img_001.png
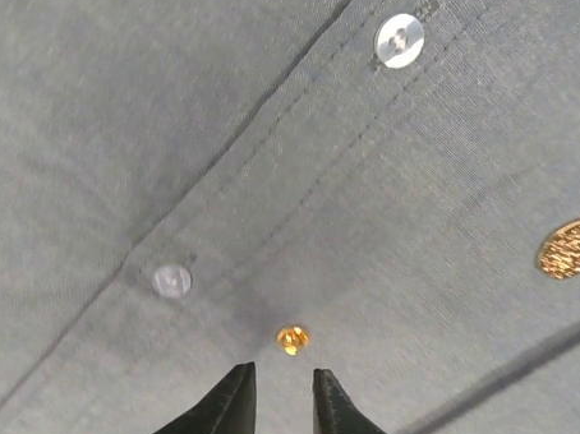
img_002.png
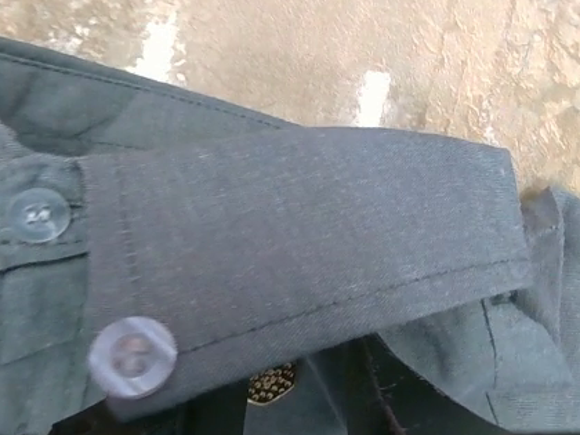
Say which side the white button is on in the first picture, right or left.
right
